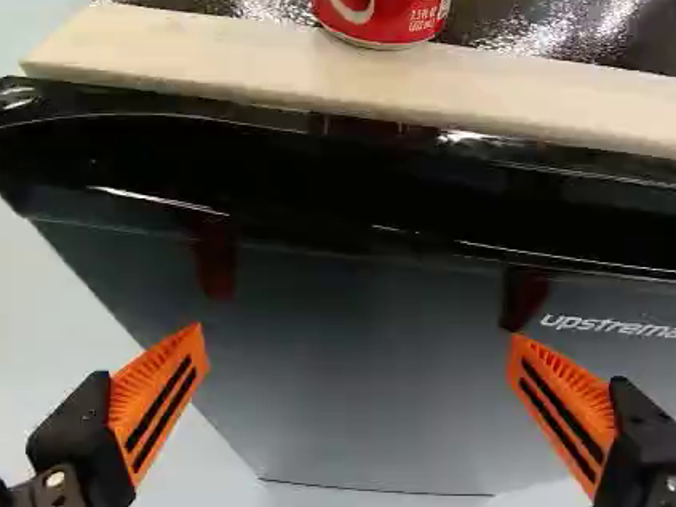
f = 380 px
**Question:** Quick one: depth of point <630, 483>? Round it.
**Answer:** 10cm.

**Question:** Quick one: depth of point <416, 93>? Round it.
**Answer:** 14cm.

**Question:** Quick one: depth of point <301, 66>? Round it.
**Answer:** 15cm.

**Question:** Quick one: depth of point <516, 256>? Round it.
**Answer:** 13cm.

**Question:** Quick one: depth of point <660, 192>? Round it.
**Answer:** 12cm.

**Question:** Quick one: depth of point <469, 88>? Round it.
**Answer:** 14cm.

